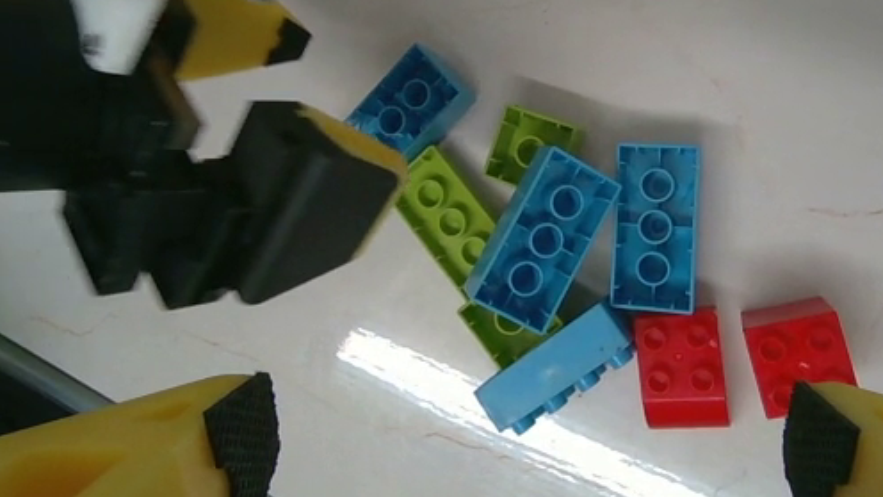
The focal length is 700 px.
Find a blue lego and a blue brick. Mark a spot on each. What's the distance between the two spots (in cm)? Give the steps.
Blue lego: pixel (570, 362), depth ≈ 26.5 cm
Blue brick: pixel (550, 223), depth ≈ 26.8 cm
Difference in the image plane ≈ 5.3 cm
Depth difference = 26.8 − 26.5 = 0.3 cm
Distance = √(difference in the image plane² + depth difference²) = √(5.3² + 0.3²) = 5.3 cm
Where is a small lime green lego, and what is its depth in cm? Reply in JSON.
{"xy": [527, 130], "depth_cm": 29.0}
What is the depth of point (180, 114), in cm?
17.4
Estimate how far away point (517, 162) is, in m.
0.288
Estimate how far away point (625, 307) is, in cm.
26.8
